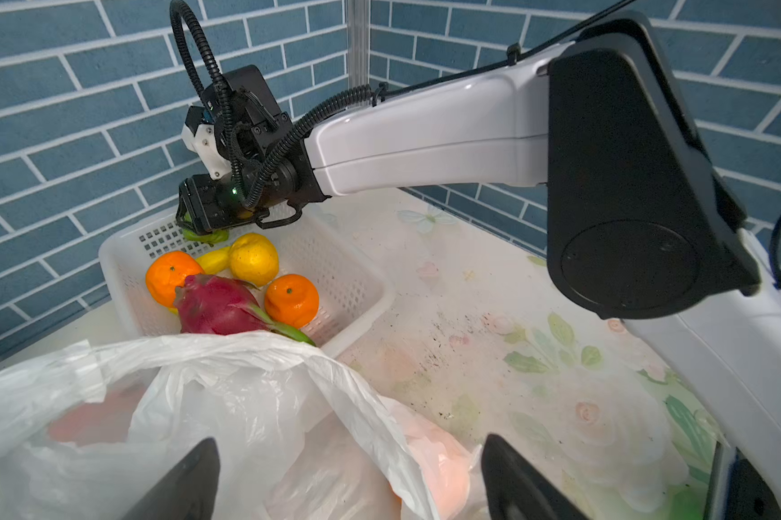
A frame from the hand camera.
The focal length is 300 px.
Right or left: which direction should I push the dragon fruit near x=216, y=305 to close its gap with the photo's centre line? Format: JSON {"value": "right"}
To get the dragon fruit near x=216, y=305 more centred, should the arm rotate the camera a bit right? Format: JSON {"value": "no"}
